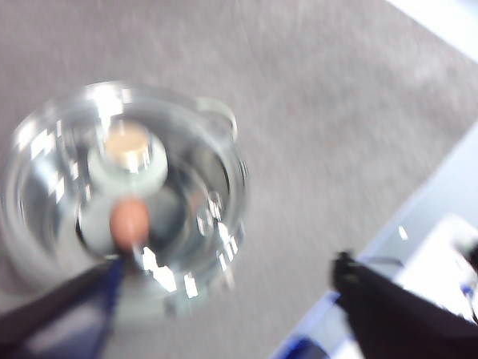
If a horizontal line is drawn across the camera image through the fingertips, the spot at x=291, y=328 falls below it.
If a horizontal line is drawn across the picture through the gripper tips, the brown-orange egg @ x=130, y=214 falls above it.
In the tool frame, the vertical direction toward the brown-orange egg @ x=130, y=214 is down.
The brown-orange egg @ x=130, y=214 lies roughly 0.30 m from the fingertips.
